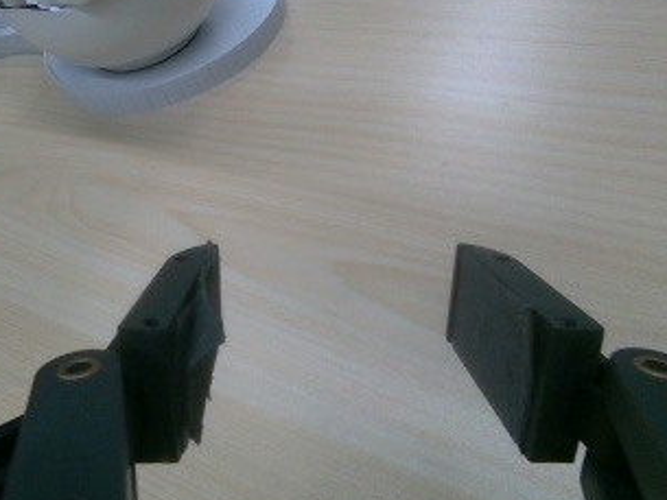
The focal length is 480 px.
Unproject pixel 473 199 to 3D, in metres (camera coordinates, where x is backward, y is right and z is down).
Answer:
(-0.204, 0.058, -0.021)

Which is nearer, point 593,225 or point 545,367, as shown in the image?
point 545,367

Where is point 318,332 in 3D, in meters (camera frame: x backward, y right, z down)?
(-0.180, -0.006, 0.031)

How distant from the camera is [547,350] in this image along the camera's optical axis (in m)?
0.074

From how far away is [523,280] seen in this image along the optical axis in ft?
0.286

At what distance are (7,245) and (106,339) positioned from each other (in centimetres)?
9.2

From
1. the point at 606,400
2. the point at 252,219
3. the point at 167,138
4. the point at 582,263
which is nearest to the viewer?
the point at 606,400

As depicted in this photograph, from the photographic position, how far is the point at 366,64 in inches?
10.44

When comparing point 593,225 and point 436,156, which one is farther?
point 436,156

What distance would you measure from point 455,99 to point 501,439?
0.159 meters

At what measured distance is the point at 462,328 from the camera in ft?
0.340

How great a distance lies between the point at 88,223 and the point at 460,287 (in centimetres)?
19.8

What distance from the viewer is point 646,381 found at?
0.224ft

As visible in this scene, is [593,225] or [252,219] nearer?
[593,225]

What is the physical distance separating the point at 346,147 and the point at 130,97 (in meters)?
0.136

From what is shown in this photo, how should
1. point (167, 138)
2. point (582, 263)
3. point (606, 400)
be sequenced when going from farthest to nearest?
point (167, 138), point (582, 263), point (606, 400)

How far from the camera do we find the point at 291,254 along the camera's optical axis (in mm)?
202

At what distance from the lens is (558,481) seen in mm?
143

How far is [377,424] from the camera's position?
6.26 inches

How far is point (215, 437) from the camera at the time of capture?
0.164 meters

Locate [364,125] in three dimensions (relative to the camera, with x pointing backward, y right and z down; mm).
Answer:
(-239, 15, -62)

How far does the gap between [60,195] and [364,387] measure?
0.193 meters

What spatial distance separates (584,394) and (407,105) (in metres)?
0.191
